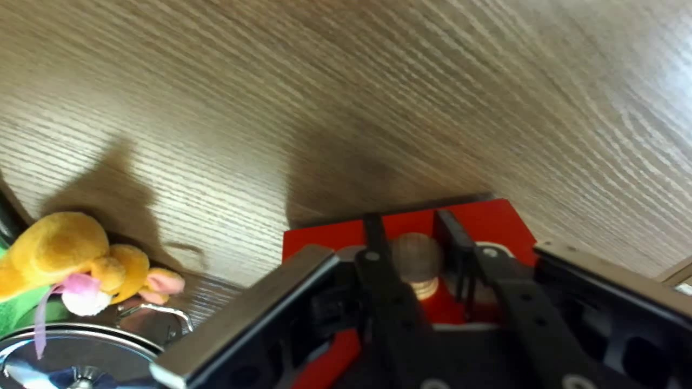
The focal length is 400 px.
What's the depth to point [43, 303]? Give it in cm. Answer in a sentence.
Relative to the camera, point [43, 303] sits at a depth of 17.6 cm.

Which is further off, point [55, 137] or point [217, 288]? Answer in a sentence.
For point [55, 137] versus point [217, 288], the deeper object is point [217, 288].

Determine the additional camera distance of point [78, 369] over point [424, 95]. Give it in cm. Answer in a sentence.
The additional distance from the camera to point [78, 369], beyond point [424, 95], is 4.9 cm.

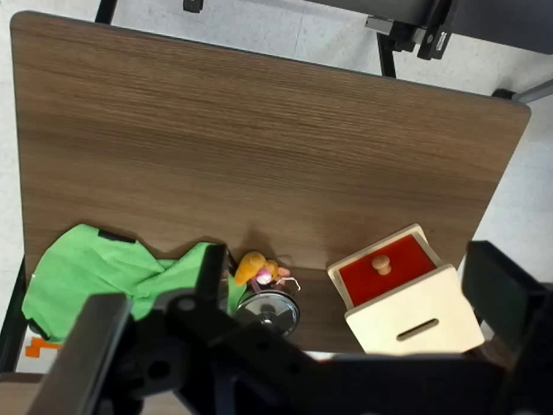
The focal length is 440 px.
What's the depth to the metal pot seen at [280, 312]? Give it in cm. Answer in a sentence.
Relative to the camera, the metal pot seen at [280, 312] sits at a depth of 66.8 cm.

